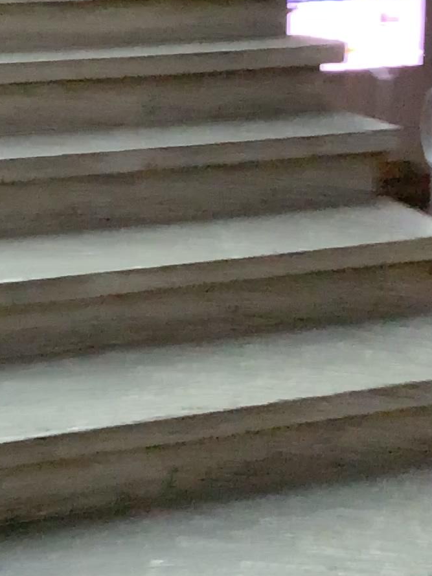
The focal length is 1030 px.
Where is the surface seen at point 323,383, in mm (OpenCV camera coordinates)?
(176, 157, 1694)

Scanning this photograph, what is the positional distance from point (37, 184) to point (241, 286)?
48cm

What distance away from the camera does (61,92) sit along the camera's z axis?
2338mm

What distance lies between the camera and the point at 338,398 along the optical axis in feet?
5.57

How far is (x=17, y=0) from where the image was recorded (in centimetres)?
260

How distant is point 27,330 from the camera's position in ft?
6.01

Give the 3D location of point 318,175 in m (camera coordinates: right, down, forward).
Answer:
(0.22, -0.24, 2.20)

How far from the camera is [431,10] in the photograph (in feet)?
6.10

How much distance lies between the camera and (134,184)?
2.12m

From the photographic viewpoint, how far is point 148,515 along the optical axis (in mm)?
1631

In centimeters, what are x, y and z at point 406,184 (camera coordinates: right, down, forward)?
(41, -22, 224)

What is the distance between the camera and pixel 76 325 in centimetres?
186

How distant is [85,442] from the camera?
5.21 feet
